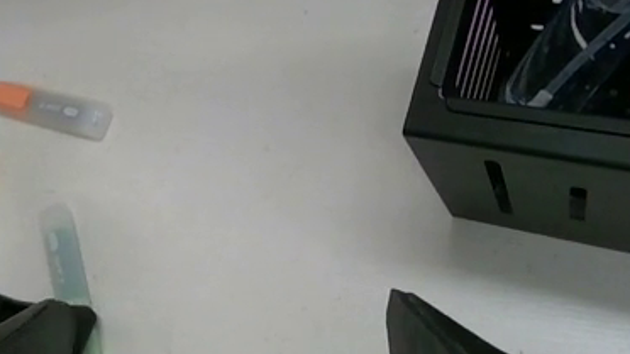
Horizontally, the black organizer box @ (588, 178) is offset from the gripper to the right.
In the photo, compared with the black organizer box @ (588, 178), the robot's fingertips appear lower.
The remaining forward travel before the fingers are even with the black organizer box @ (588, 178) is 0.082 metres.
